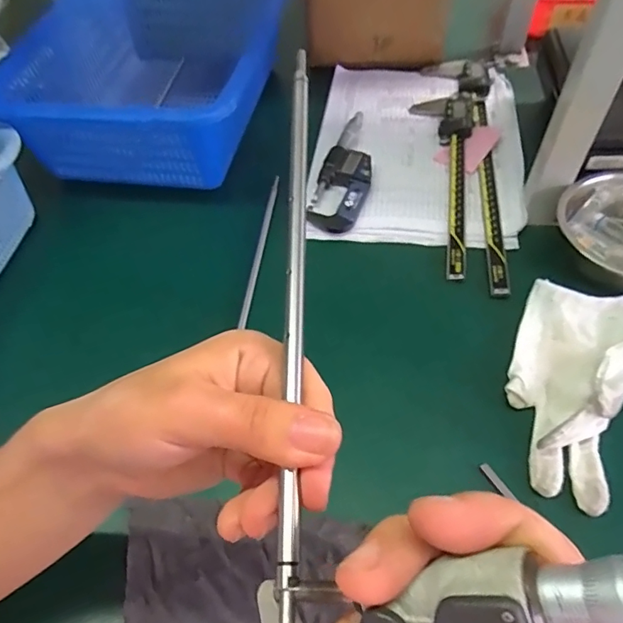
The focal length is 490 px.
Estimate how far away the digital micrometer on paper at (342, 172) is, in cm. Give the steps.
Edges: (362, 113), (319, 229)
True span ≈ 13.5 cm
Span in the image = √((362 − 319)² + (229 − 113)²) = 124 px
Distance = focal length × true span ÷ span in the image = 490 × 13.5 ÷ 124 = 53.3 cm
